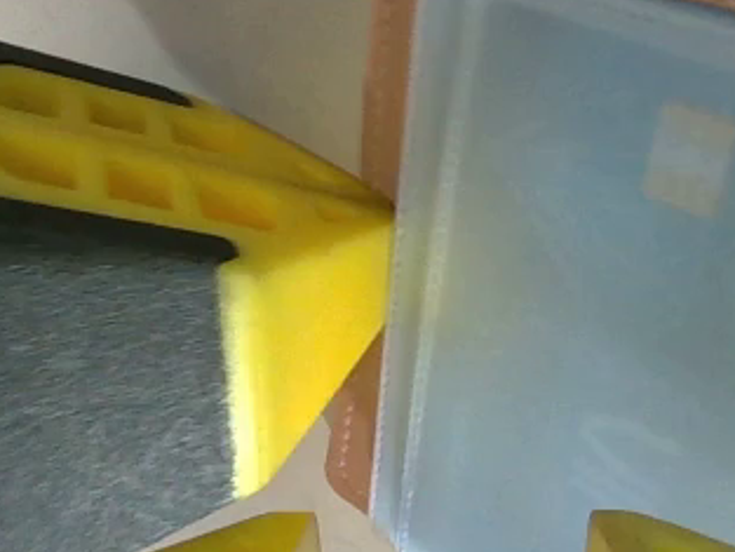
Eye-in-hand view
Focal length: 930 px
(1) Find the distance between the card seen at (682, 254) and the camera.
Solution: roughly 96 mm
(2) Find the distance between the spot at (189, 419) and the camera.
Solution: roughly 107 mm
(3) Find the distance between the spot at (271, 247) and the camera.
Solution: roughly 106 mm
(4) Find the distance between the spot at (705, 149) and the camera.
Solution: roughly 90 mm
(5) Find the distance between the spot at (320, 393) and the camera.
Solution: roughly 122 mm
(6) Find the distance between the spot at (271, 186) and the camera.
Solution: roughly 119 mm
